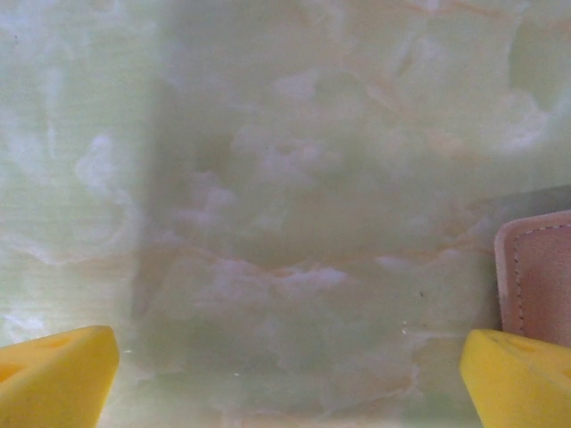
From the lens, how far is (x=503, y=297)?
0.090 meters

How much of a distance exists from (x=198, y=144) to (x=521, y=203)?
0.270ft

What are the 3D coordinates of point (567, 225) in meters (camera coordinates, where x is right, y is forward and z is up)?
(0.070, 0.086, -0.003)

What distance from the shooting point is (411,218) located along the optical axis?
0.089m

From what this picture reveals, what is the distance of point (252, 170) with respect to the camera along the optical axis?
8.9 centimetres

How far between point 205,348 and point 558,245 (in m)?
0.096

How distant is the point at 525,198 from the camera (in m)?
0.086

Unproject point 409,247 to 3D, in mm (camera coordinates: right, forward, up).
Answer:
(32, 90, -9)

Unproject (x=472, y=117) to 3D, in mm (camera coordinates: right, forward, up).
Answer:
(45, 84, 23)

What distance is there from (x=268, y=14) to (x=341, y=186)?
0.045 m

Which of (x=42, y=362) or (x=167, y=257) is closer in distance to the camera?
(x=42, y=362)

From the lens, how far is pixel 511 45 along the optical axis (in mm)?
82

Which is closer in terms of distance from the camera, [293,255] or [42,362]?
[42,362]

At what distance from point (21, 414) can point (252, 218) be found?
0.195ft

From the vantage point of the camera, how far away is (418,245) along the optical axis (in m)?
0.090

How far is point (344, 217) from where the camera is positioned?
0.090 metres

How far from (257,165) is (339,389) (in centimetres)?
6.5

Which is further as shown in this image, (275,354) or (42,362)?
(275,354)

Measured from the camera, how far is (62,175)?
3.65 inches

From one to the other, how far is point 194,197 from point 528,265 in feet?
0.287

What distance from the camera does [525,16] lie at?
0.081 m
